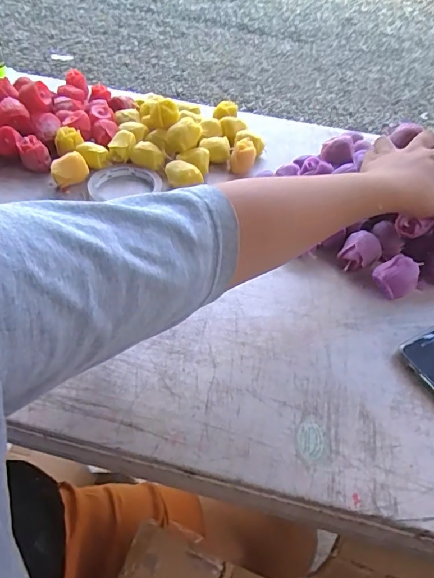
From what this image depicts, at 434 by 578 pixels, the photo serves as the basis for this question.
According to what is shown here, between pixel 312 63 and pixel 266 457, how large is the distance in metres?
2.67

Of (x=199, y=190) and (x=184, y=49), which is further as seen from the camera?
(x=184, y=49)

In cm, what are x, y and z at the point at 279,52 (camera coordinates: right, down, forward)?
(36.7, -140.4, 257.0)

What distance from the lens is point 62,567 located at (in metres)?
0.41

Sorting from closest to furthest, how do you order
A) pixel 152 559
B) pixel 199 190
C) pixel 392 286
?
1. pixel 199 190
2. pixel 152 559
3. pixel 392 286

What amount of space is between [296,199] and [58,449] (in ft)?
0.93

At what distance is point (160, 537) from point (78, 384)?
17.0 centimetres

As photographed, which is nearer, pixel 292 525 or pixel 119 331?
pixel 119 331

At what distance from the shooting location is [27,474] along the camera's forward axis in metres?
0.48

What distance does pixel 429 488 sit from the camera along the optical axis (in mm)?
347

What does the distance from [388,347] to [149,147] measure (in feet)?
1.23

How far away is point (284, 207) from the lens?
14.03 inches

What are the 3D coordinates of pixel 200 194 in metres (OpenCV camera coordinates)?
(-0.011, -0.064, 0.293)

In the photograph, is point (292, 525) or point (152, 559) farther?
point (292, 525)

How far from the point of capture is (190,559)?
0.42 metres

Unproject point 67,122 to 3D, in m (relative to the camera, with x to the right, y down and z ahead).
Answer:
(-0.203, -0.225, 0.573)

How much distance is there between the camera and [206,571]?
0.42 m

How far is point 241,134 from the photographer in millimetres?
605

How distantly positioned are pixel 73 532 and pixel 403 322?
1.285ft

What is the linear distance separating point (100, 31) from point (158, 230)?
274.8cm

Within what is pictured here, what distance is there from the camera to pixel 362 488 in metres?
0.34

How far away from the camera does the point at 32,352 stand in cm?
20.4

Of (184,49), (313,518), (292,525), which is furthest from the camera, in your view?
(184,49)
